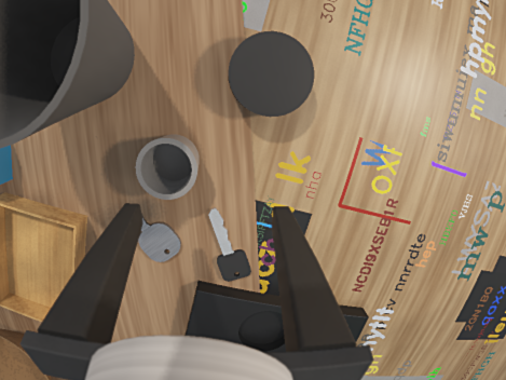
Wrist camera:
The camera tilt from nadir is 16 deg.
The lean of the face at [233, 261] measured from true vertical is 90 deg.
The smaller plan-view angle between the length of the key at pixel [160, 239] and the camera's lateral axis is 53 deg.
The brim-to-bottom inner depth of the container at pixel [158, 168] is 27 millimetres.
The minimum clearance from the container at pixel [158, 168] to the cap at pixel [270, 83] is 37 millimetres.
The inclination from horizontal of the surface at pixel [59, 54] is 0 deg.
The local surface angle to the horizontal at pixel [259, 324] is 0 deg.
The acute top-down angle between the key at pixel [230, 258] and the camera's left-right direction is 73 deg.
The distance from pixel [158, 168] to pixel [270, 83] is 88 millimetres.
